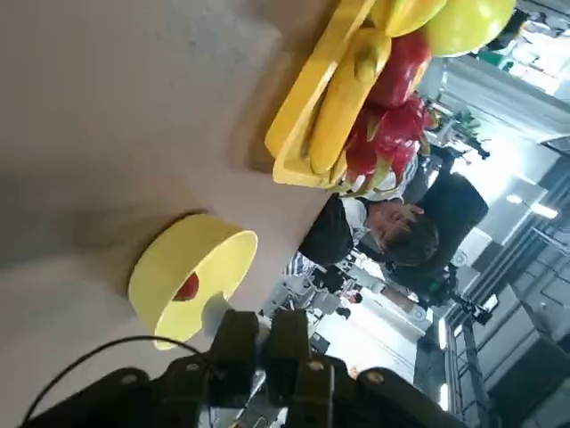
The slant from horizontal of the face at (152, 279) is 78°.
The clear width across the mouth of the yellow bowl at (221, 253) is 11 centimetres.
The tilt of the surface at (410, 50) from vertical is 33°.
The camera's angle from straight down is 73°.
